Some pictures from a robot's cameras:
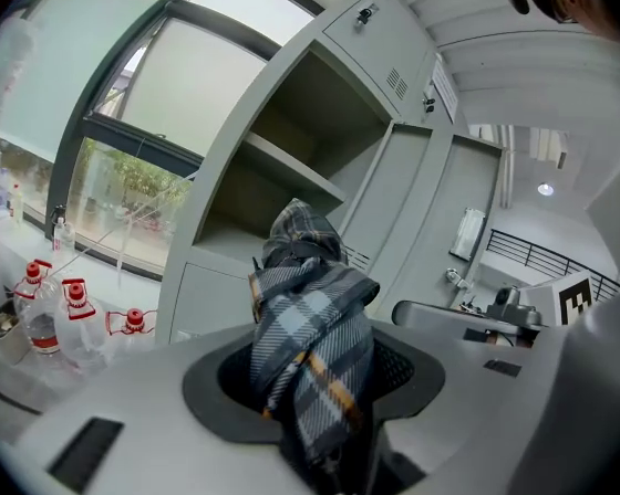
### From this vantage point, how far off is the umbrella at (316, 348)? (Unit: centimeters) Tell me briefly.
Estimated at 6.6 cm.

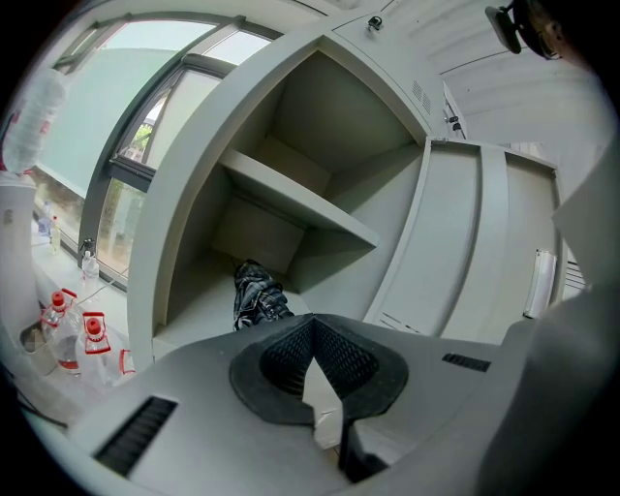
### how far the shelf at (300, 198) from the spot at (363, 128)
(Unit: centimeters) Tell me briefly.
About 25.2 cm apart.

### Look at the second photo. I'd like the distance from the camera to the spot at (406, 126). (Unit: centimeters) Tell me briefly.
Maybe 19.6 cm.

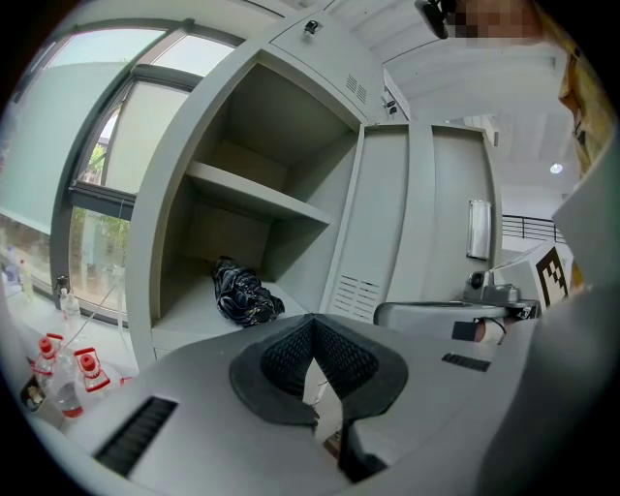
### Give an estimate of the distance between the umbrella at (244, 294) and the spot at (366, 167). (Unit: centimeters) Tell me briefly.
About 31.1 cm.

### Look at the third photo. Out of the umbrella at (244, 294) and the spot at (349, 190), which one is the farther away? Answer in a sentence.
The spot at (349, 190) is further.

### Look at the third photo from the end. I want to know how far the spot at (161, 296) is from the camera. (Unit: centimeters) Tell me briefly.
Roughly 22.4 cm from the viewpoint.

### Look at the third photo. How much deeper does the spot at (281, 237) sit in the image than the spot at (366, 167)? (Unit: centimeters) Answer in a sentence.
Depth difference is 20.2 cm.

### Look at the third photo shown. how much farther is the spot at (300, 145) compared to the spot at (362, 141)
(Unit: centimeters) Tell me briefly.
About 15.1 cm.

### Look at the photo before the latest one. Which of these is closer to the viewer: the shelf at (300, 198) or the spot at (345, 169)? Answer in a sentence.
The shelf at (300, 198) is the nearer one.

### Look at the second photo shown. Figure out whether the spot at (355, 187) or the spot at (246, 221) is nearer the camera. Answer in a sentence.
The spot at (355, 187) is nearer the lens.

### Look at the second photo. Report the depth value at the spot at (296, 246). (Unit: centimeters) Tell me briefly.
Looks like 53.9 cm.

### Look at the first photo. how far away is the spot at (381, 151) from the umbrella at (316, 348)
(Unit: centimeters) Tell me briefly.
39.5 cm

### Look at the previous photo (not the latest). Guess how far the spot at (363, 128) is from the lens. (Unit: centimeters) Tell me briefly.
25.9 cm or so.

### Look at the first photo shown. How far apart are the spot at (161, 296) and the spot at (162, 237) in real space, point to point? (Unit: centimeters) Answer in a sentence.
It's about 91.2 cm.

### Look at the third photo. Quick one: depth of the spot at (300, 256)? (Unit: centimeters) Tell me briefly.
Somewhere near 35.8 cm.

